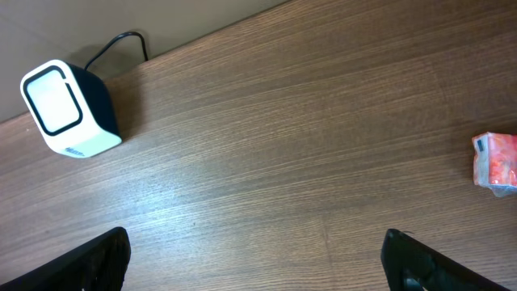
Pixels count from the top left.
The axial distance from the jaws to the red packet is 6.2 inches.
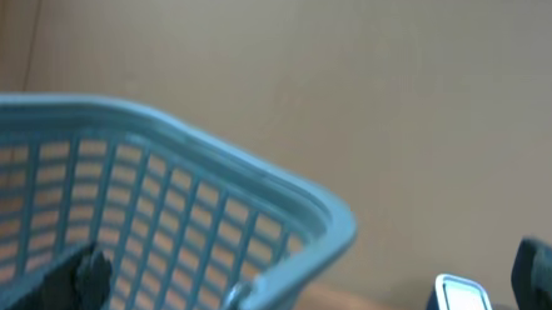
The axial distance from the jaws to the basket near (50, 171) is 9.5 inches.
